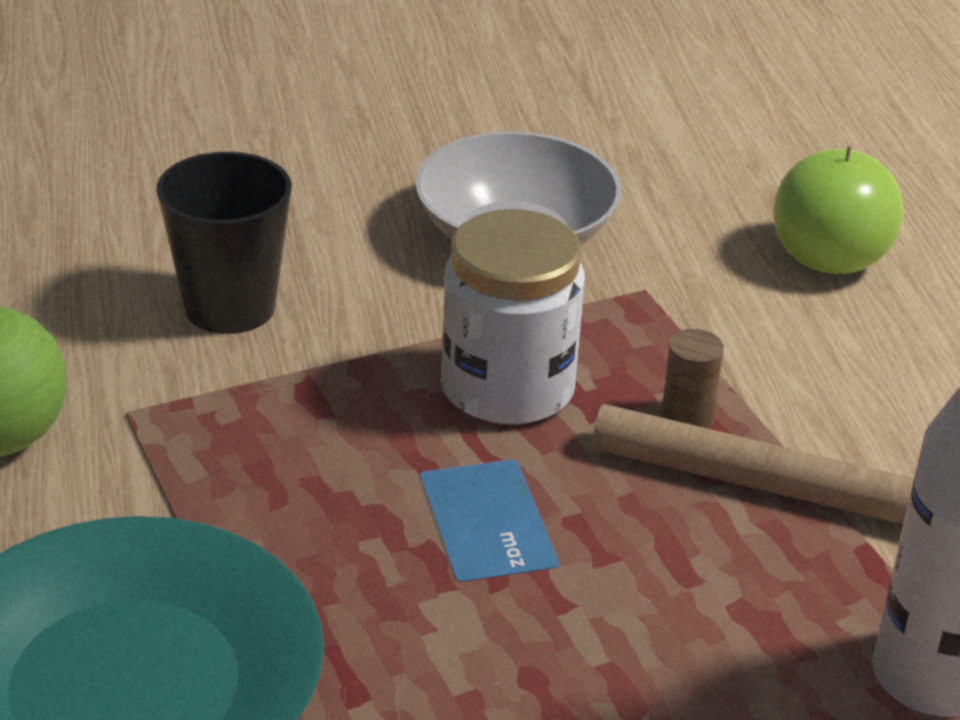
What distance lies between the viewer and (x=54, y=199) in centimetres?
123.7

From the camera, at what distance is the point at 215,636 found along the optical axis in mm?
925

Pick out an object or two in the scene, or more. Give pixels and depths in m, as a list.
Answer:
- jar (512, 316): 1.017 m
- cup (226, 251): 1.084 m

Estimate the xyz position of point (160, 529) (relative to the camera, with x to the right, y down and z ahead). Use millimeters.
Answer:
(-159, 84, 959)

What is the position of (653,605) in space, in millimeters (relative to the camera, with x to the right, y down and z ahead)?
(86, 122, 960)

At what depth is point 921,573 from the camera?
86.9 centimetres

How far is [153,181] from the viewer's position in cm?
125.9

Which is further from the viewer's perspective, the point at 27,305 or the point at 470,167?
the point at 470,167

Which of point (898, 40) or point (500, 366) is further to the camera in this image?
point (898, 40)

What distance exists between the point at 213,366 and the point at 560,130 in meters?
0.348

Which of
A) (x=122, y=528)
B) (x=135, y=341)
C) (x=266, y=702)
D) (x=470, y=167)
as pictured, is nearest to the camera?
(x=266, y=702)

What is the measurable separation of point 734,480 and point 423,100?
0.449 m

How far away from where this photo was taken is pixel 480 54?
141.5 cm

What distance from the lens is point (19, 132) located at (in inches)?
51.24

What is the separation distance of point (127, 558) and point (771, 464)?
1.103 ft

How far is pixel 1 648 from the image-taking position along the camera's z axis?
2.981ft

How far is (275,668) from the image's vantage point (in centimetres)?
89.9

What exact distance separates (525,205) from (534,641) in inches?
15.32
